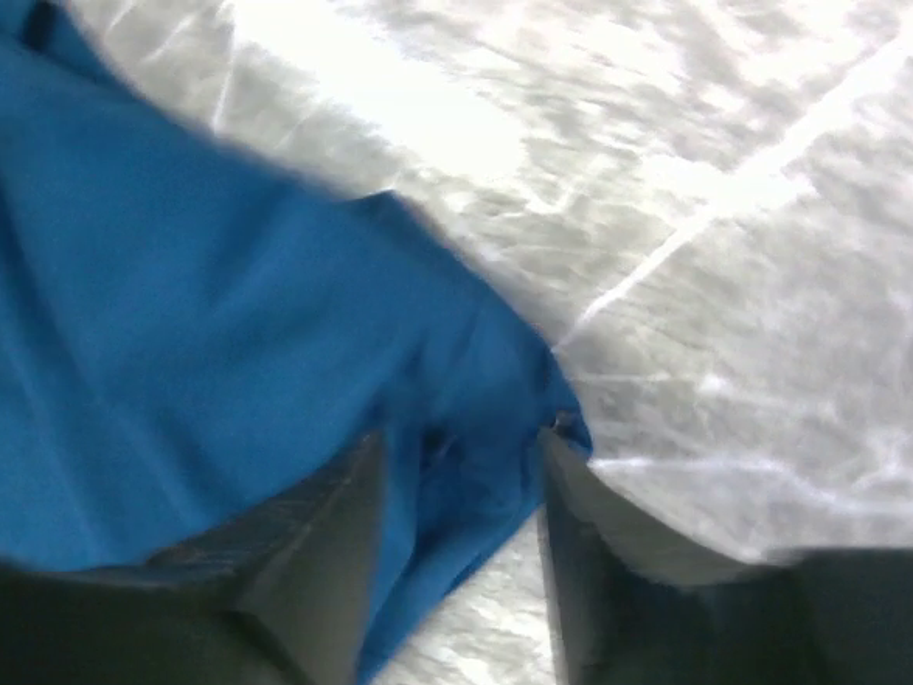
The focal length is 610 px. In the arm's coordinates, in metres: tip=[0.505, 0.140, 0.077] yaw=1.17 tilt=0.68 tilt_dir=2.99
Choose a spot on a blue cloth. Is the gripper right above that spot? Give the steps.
Blue cloth: at (197, 322)
Spot straight below the gripper: (491, 402)
Error right in the image ≈ -0.096 m
Error up in the image ≈ 0.022 m
Image right, in the arm's axes = (cos(yaw), sin(yaw)) = (cos(1.17), sin(1.17)) = (0.390, 0.921)
Image up, in the arm's axes = (-sin(yaw), cos(yaw)) = (-0.921, 0.390)
Move = error right · image right + error up · image up = -0.096 · (0.390, 0.921) + 0.022 · (-0.921, 0.390) = (-0.058, -0.080) m
New position = tip + move = (0.505, 0.140) + (-0.058, -0.080) = (0.447, 0.060) m
Distance to move = √((-0.058)² + (-0.080)²) = 0.099 m
Lined up (within 0.02 m)? 0.099 ≥ 0.02, so no
